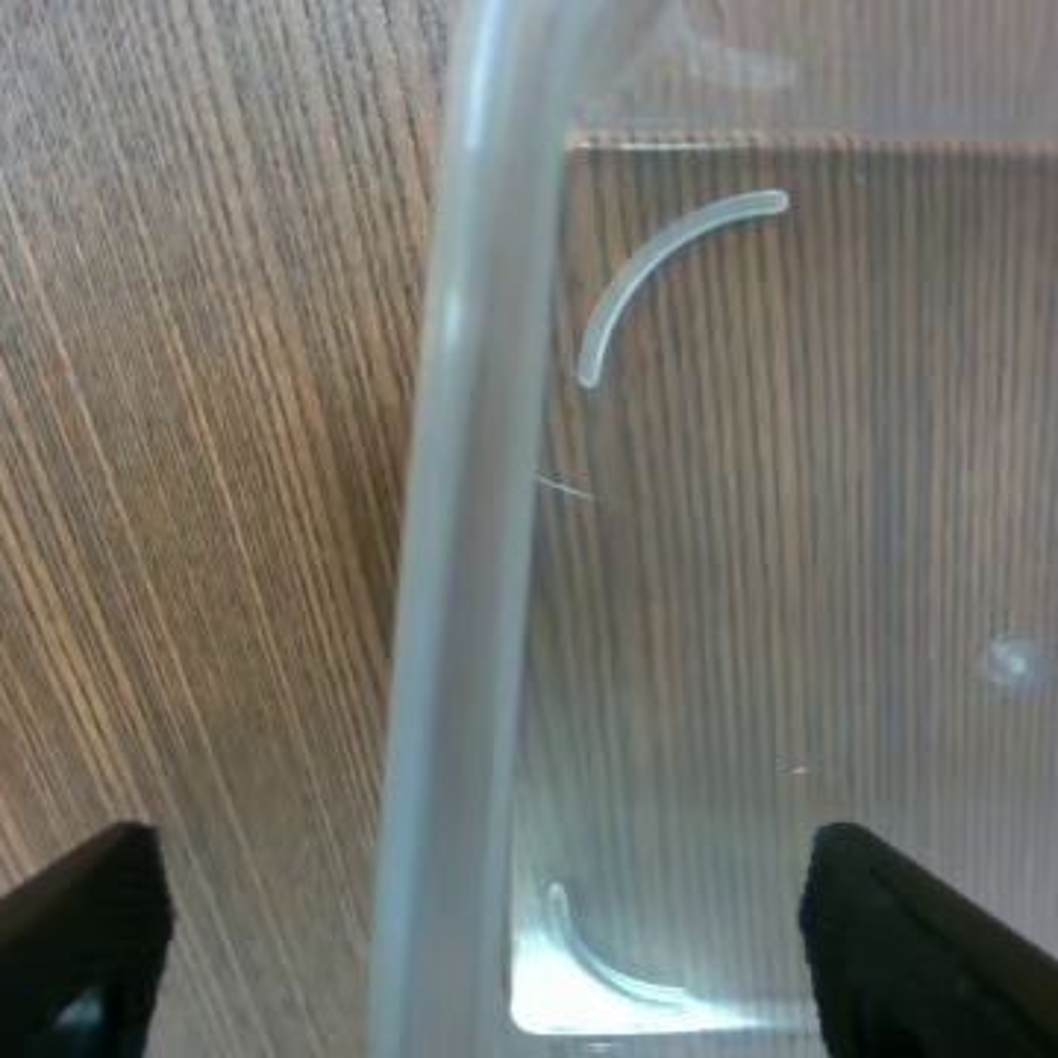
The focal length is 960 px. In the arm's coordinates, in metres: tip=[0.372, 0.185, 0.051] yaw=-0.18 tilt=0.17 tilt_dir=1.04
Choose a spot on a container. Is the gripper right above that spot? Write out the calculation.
Container: pixel (921, 524)
Going straight down, the gripper lands at: (469, 629)
Error right in the image ≈ 0.073 m
Error up in the image ≈ 0.017 m
Image right, in the arm's axes = (cos(yaw), sin(yaw)) = (cos(-0.18), sin(-0.18)) = (0.984, -0.179)
Image up, in the arm's axes = (-sin(yaw), cos(yaw)) = (0.179, 0.984)
Move = error right * image right + error up * image up = 0.073 * (0.984, -0.179) + 0.017 * (0.179, 0.984) = (0.075, 0.004) m
Goal = tip + move = (0.372, 0.185) + (0.075, 0.004) = (0.447, 0.189) m
Distance to move = sqrt(0.075^2 + 0.004^2) = 0.075 m
Lined up (within 0.02 m)? 0.075 >= 0.02, so no
